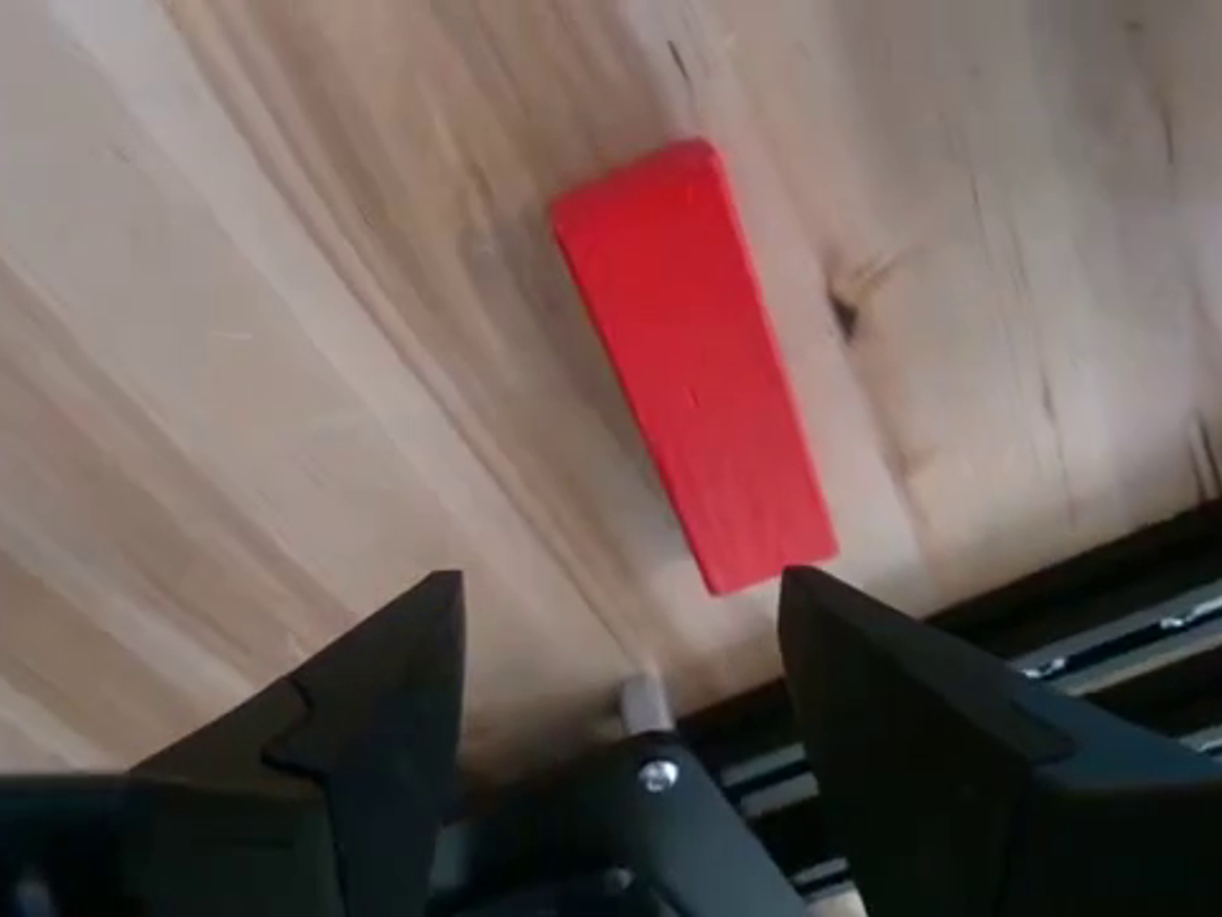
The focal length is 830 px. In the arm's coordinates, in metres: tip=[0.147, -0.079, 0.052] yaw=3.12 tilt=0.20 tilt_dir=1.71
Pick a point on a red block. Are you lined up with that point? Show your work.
Red block: at (693, 362)
Where the gripper would land: (595, 372)
Offset right in the image ≈ 0.017 m
Offset up in the image ≈ 0.009 m
Image right, in the arm's axes = (cos(yaw), sin(yaw)) = (cos(3.12), sin(3.12)) = (-1.000, 0.022)
Image up, in the arm's axes = (-sin(yaw), cos(yaw)) = (-0.022, -1.000)
Move = offset right × image right + offset up × image up = 0.017 × (-1.000, 0.022) + 0.009 × (-0.022, -1.000) = (-0.017, -0.009) m
Target = tip + move = (0.147, -0.079) + (-0.017, -0.009) = (0.130, -0.088) m
Distance to move = √((-0.017)² + (-0.009)²) = 0.019 m
Lined up (within 0.02 m)? 0.019 < 0.02, so yes
